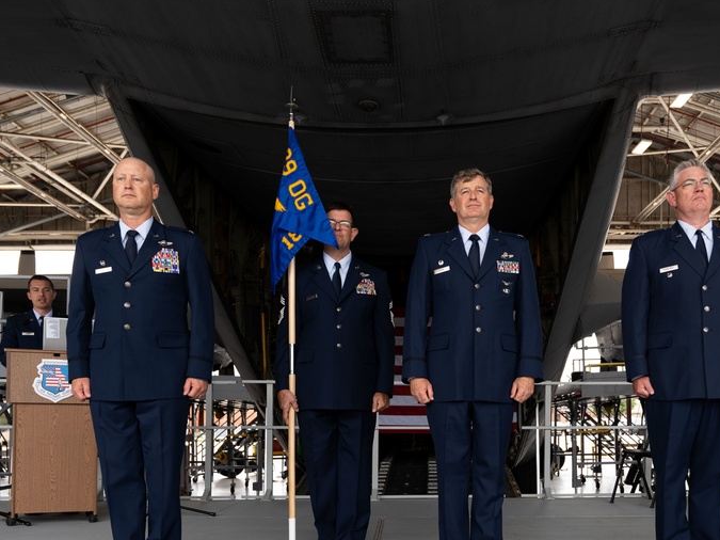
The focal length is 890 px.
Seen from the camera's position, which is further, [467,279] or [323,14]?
[323,14]

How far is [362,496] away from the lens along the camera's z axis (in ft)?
14.1

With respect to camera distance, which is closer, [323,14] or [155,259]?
[155,259]

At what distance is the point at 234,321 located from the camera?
325 inches

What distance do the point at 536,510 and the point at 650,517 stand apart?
0.78m

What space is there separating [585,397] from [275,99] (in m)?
12.4

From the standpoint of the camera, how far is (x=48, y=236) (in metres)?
29.9

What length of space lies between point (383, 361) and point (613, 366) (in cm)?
1842

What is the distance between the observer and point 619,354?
61.4 feet

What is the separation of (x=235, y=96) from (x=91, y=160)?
74.0ft

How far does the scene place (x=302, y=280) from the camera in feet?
14.7

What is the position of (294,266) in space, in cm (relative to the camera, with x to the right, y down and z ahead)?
(-32, -2, 439)

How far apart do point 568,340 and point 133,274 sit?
5810mm

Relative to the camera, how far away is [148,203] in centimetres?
384

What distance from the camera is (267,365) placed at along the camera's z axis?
9.35 m

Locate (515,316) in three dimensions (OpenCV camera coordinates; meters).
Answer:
(0.67, 0.20, 3.82)

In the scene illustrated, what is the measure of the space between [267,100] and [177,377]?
270 centimetres

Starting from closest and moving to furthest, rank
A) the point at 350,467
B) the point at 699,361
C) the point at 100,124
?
the point at 699,361 → the point at 350,467 → the point at 100,124

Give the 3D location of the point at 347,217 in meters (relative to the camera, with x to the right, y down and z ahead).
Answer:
(-0.06, -0.26, 4.39)

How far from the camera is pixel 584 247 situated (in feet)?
23.7

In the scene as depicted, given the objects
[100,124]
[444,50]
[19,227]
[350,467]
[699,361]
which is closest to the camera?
[699,361]

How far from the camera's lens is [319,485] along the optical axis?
4214mm

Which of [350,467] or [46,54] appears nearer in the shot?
[350,467]
